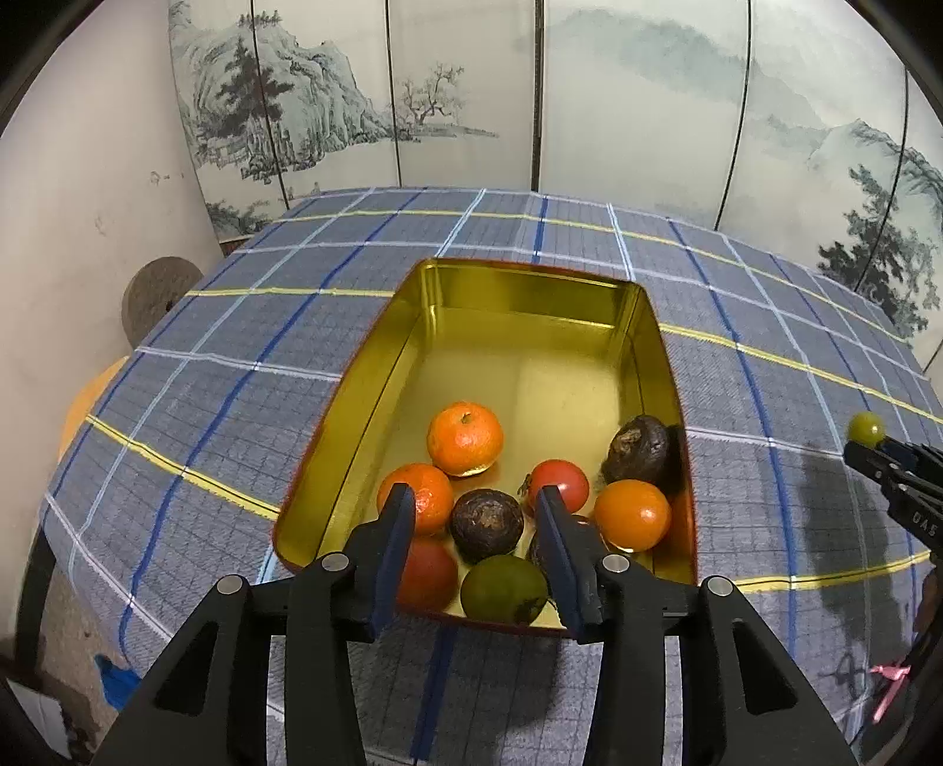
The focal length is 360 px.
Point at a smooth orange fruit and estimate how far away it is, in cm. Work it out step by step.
Pixel: (466, 437)
Edge pixels: (430, 456), (499, 421)
Size in the image = √((499 - 430)² + (456 - 421)²) = 77 px
True size ≈ 4.0 cm
Depth = focal length · true size / size in the image = 360 · 4.0 / 77 = 18.7 cm
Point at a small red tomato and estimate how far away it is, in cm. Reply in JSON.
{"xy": [564, 474], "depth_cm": 16.8}
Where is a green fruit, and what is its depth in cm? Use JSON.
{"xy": [502, 588], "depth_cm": 12.8}
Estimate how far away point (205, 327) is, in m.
0.308
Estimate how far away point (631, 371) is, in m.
0.249
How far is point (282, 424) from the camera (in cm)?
22.4
